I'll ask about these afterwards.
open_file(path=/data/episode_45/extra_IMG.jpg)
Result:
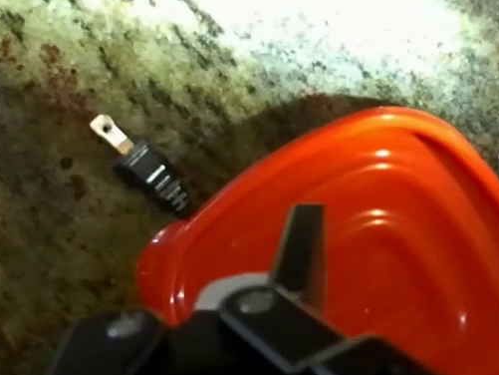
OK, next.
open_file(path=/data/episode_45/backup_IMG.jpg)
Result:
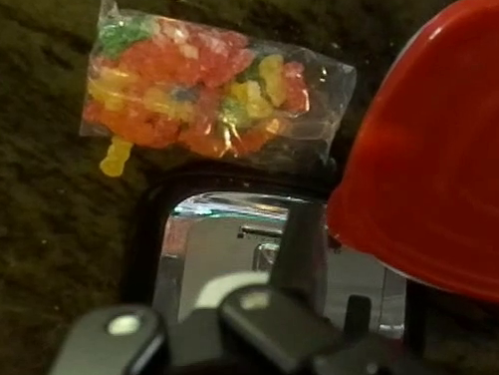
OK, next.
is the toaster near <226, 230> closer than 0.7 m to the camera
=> Yes
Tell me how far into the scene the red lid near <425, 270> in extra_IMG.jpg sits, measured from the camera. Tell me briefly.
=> That's 0.308 m.
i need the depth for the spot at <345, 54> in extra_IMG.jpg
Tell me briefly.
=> Its depth is about 0.311 m.
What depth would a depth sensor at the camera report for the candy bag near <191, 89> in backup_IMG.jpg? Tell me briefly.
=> 0.393 m, roughly.
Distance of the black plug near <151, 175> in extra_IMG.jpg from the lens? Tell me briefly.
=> Approximately 0.309 m.
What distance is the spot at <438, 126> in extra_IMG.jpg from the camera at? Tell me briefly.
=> Estimated at 0.297 m.
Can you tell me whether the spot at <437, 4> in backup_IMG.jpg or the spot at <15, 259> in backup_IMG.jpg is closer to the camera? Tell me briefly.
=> The spot at <437, 4> in backup_IMG.jpg.
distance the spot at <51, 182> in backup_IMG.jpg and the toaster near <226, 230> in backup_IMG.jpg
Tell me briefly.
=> roughly 0.133 m
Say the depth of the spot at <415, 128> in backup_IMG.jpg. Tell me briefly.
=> Close to 0.302 m.
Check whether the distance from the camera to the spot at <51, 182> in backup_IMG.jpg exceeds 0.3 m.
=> Yes
